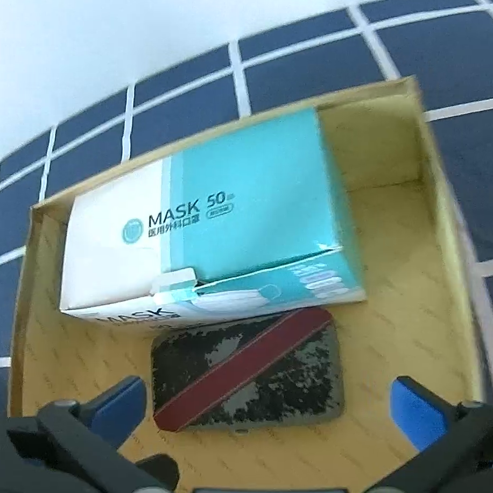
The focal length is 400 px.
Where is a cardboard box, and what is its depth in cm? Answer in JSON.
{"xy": [236, 226], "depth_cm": 22.6}
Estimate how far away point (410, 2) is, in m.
0.37
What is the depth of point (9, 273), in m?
0.46
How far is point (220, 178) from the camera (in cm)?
23.9
